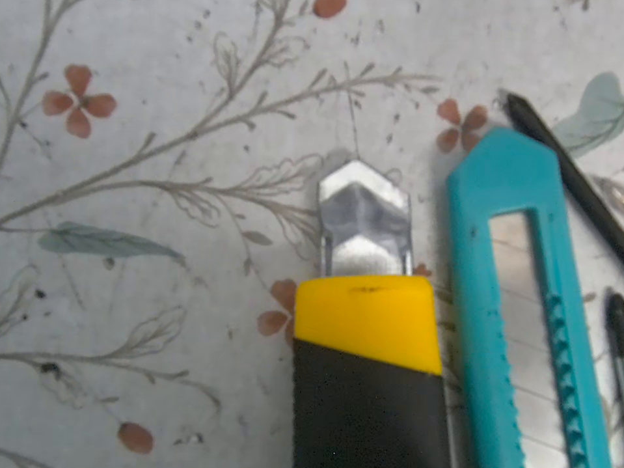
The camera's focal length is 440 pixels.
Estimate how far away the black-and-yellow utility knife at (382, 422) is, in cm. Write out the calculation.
Actual span ≈ 3.0 cm
Endpoints: (294, 422), (446, 422)
Apparent span = 446 - 294 = 152 px
Depth = focal length · actual span / apparent span = 440 · 3.0 / 152 = 8.7 cm
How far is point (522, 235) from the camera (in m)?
0.098
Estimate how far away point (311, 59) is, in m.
0.097
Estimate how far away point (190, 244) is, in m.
0.096
